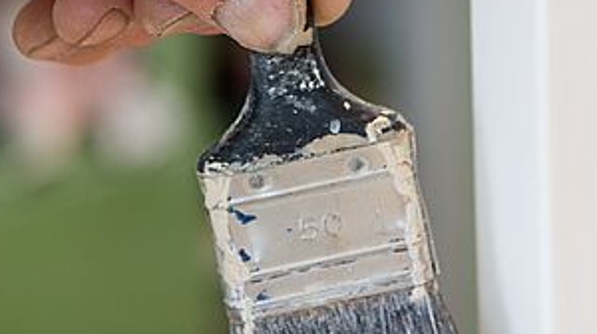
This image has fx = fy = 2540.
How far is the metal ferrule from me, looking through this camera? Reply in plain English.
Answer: Maybe 60.2 centimetres.
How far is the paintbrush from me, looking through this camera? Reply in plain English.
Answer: Maybe 60.5 centimetres.
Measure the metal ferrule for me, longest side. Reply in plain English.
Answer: It measures roughly 4.9 centimetres.
